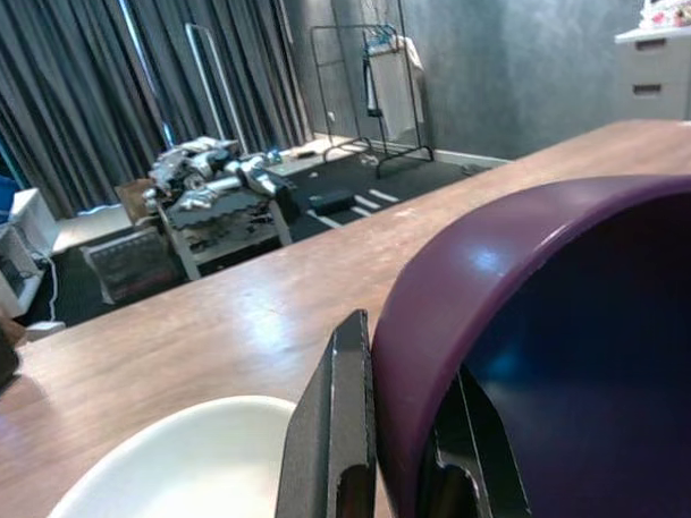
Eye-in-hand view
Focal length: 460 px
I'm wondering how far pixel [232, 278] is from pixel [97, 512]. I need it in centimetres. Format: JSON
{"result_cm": 34.0}
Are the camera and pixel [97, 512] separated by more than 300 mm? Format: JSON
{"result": false}
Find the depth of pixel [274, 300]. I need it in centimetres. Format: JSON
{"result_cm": 48.4}
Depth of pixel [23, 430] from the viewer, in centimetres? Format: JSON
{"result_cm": 37.4}
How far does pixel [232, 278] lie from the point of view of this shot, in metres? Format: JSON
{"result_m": 0.556}
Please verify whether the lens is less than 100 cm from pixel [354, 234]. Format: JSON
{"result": true}
